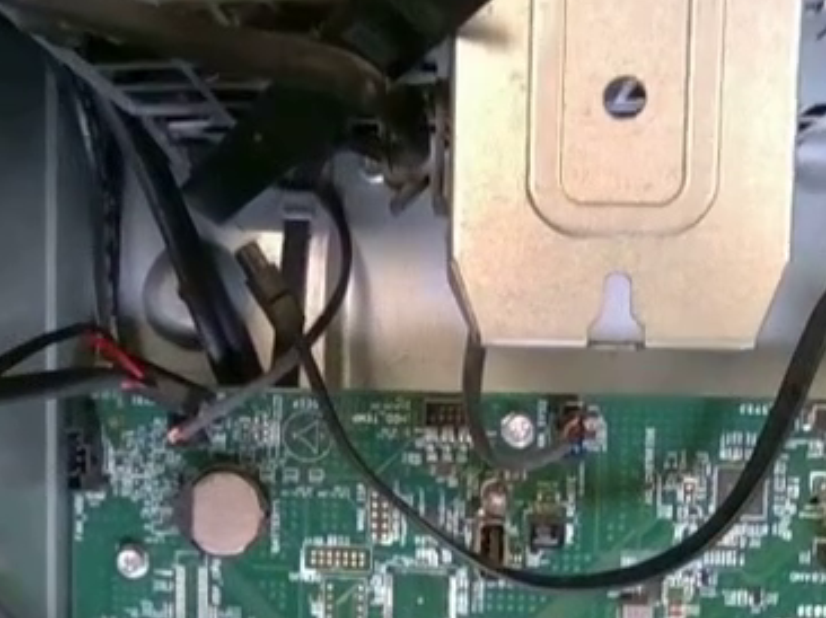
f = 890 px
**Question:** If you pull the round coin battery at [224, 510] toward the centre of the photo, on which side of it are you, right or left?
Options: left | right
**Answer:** right

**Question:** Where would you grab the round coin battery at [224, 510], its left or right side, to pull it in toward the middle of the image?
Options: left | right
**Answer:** right

